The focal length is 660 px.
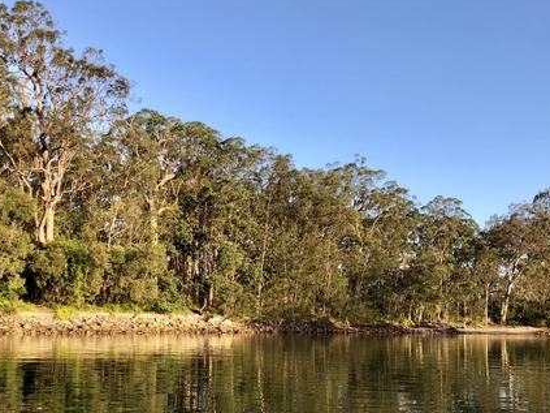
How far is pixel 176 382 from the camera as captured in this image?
82.7 feet

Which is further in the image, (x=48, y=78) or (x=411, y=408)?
(x=48, y=78)

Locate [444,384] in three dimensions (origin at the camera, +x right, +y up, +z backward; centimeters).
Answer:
(688, -728, -2731)

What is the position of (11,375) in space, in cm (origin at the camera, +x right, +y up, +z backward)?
(-999, -640, -2449)

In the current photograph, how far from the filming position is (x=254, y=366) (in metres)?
32.5

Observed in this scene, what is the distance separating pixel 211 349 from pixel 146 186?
33.9m

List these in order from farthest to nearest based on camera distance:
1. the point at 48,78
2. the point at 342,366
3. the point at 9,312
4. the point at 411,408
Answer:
the point at 48,78 → the point at 9,312 → the point at 342,366 → the point at 411,408

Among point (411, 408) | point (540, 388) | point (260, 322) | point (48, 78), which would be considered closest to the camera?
point (411, 408)

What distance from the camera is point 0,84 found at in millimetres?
56936

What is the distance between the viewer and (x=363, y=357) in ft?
132

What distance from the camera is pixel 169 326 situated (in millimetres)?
65659

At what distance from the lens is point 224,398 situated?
70.6ft

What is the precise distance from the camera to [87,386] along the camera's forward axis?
2282 centimetres

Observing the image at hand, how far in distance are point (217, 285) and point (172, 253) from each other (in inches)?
325

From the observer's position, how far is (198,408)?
19313mm

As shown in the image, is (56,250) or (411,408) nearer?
(411,408)

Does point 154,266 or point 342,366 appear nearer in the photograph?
point 342,366

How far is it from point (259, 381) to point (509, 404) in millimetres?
9326

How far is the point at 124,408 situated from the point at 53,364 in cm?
1210

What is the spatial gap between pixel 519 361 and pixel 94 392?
29.0 m

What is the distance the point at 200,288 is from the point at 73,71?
29.3m

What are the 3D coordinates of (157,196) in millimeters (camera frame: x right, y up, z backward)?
(-14054, 1242, -78702)

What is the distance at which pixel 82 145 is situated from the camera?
65707 millimetres
